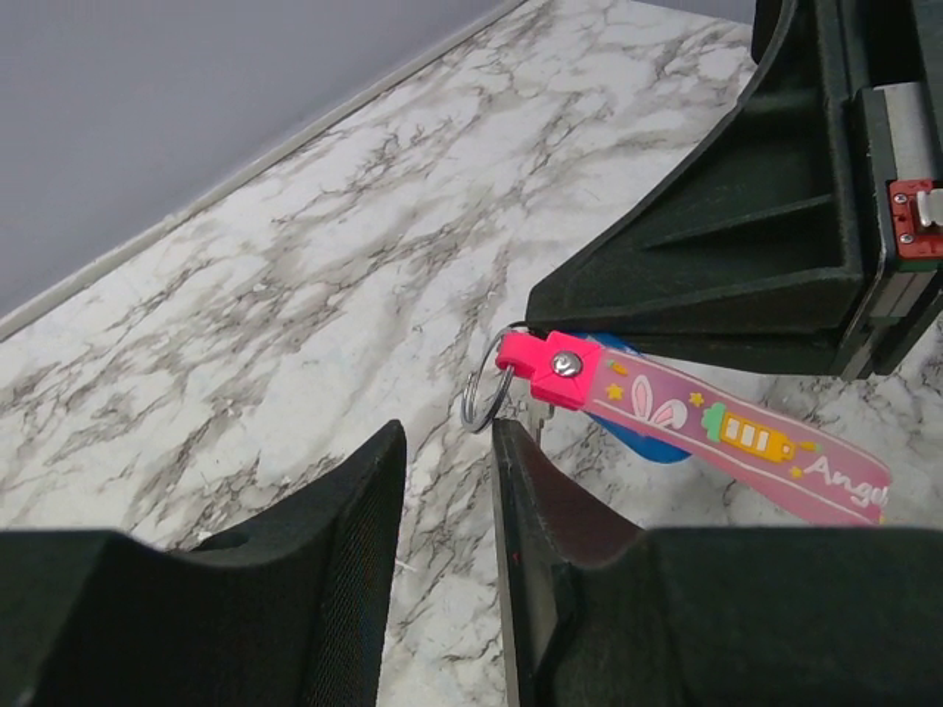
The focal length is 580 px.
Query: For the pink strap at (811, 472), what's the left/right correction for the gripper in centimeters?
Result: right: 8.4 cm
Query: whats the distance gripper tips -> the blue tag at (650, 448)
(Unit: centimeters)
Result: 5.2 cm
